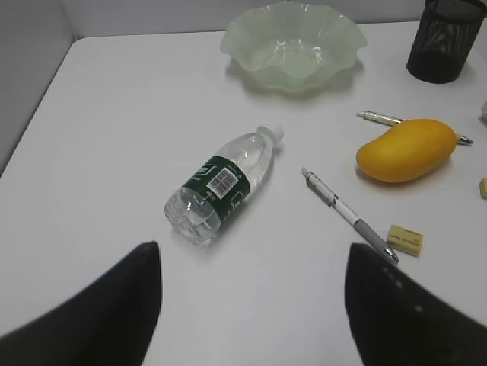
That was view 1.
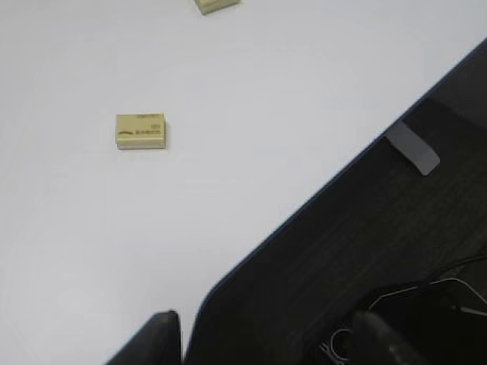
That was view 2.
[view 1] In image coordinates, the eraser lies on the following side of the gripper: right.
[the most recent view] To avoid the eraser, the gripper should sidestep right.
